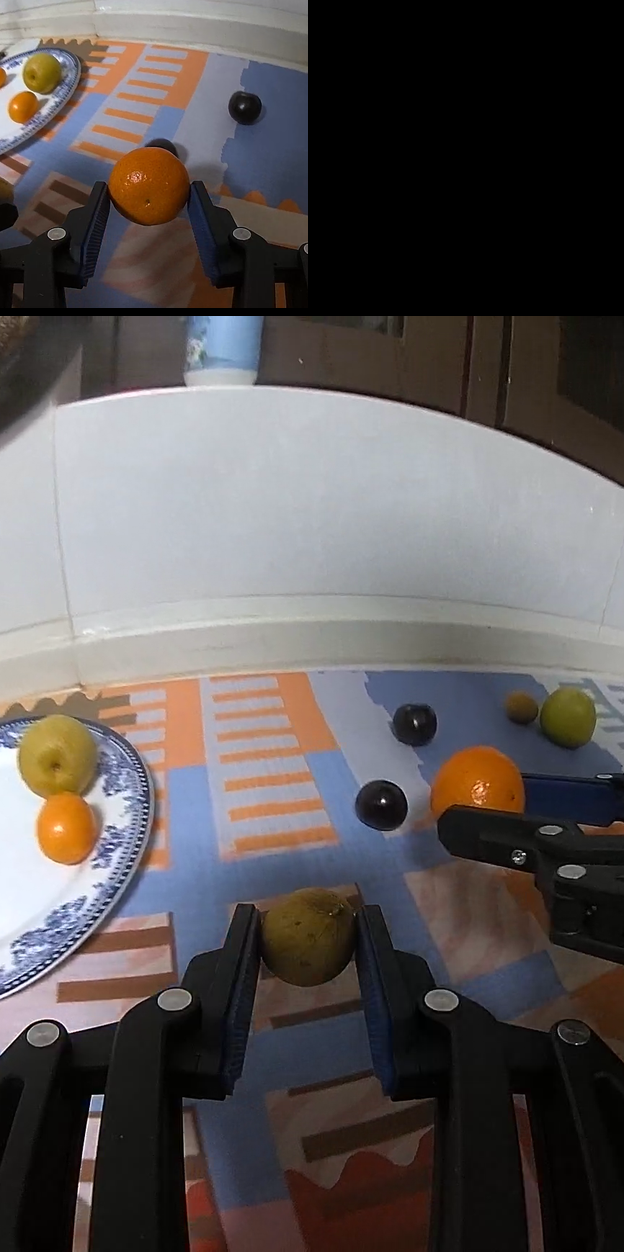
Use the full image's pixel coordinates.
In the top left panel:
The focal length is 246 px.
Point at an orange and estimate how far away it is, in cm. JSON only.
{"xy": [149, 185], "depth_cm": 10.7}
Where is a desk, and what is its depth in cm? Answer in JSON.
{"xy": [303, 158], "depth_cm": 17.6}
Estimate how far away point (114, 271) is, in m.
0.137
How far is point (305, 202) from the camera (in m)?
0.149
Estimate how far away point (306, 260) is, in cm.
5.8
